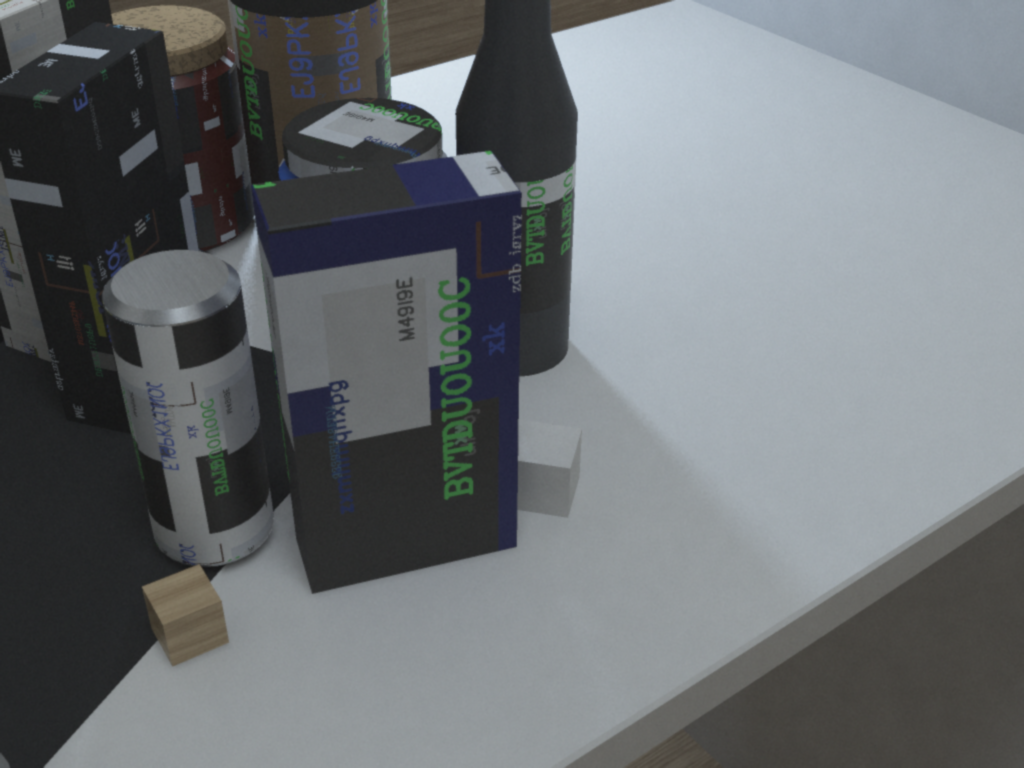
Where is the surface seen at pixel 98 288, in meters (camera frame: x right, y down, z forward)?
(-0.190, -0.044, 0.575)

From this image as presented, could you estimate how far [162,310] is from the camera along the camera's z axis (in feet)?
1.55

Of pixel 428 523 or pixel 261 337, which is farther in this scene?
pixel 261 337

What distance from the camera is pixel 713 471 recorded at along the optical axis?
1.996 feet

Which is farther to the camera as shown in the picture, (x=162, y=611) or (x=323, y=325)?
(x=162, y=611)

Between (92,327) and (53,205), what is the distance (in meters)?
0.06

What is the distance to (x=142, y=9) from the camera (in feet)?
2.46

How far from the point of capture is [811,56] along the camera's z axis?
1039 millimetres

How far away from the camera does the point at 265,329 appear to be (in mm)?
705

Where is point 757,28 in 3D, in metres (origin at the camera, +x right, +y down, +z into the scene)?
(0.213, -0.309, 1.090)

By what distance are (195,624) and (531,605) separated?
0.14 meters

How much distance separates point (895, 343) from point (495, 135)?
264 millimetres

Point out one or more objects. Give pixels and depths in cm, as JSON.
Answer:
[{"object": "can", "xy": [191, 404], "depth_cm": 49.5}, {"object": "cube", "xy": [548, 467], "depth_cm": 56.6}]

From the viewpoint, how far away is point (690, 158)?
88.4 centimetres

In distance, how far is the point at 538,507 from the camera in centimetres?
58.1

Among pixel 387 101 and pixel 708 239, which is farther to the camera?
pixel 708 239

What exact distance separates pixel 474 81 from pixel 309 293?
0.608 feet

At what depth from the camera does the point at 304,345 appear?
0.47 meters
